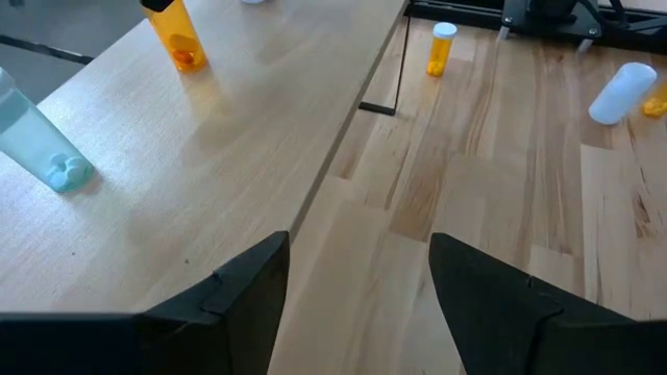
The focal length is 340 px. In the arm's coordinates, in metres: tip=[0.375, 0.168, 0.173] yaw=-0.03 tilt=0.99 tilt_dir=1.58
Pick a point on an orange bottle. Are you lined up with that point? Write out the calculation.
Orange bottle: at (175, 33)
Going straight down, the gripper lands at: (363, 360)
Gap right in the picture ≈ -0.115 m
Gap up in the picture ≈ 0.160 m
Picture right, in the arm's axes = (cos(yaw), sin(yaw)) = (cos(-0.03), sin(-0.03)) = (1.000, -0.030)
Picture up, in the arm's axes = (-sin(yaw), cos(yaw)) = (0.030, 1.000)
Move = gap right × picture right + gap up × picture up = -0.115 × (1.000, -0.030) + 0.160 × (0.030, 1.000) = (-0.110, 0.163) m
New position = tip + move = (0.375, 0.168) + (-0.110, 0.163) = (0.265, 0.331) m
Length of the move = √((-0.110)² + 0.163²) = 0.197 m
Lined up (within 0.02 m)? 0.197 ≥ 0.02, so no
